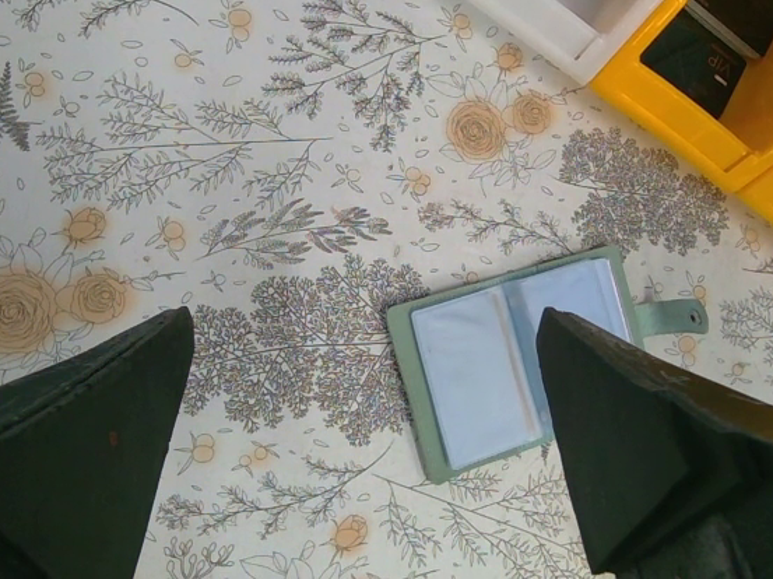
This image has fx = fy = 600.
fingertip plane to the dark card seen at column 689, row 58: 29 cm
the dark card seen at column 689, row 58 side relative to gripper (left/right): right
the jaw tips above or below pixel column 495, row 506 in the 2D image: above
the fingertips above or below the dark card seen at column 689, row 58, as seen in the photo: below
